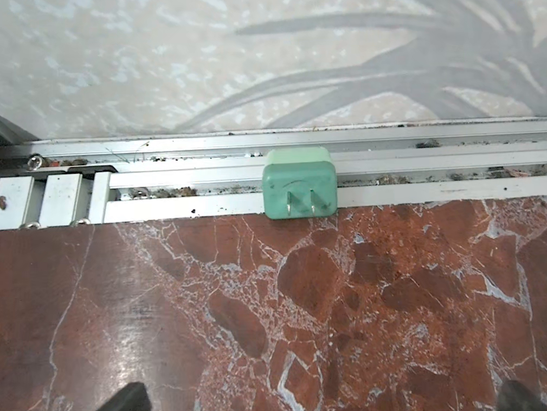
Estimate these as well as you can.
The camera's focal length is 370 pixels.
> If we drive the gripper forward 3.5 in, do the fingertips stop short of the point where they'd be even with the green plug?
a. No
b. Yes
b
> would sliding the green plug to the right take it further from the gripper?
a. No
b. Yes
a
